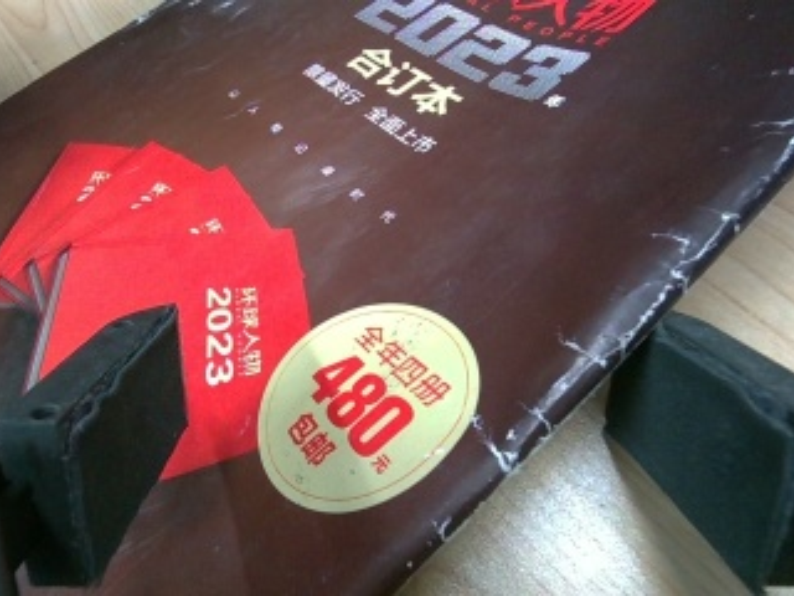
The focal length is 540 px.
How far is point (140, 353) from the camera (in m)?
0.078
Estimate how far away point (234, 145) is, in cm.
15.6
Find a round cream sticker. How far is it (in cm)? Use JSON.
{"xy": [368, 406], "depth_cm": 10.6}
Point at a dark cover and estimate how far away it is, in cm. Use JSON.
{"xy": [512, 155], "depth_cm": 13.1}
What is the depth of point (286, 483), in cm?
10.1
